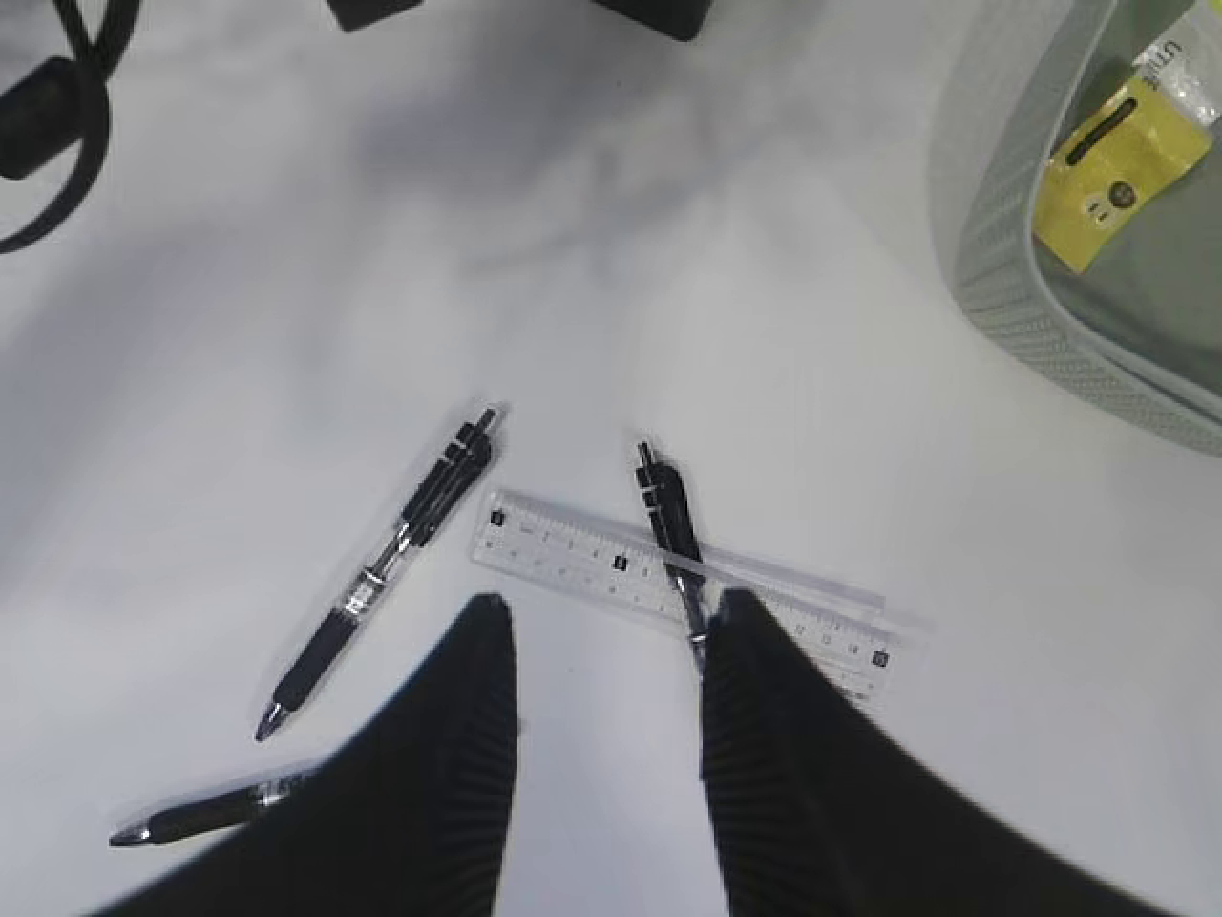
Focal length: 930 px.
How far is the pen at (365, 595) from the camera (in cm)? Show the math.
Physical size ≈ 14.8 cm
Opposite edges: (260, 740), (497, 414)
Apparent size = √((497 − 260)² + (740 − 414)²) = 403 px
Depth = focal length × physical size ÷ apparent size = 930 × 14.8 ÷ 403 = 34.2 cm
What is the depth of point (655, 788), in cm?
35.5
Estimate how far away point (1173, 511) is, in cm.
36.1
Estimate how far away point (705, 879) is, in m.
0.35
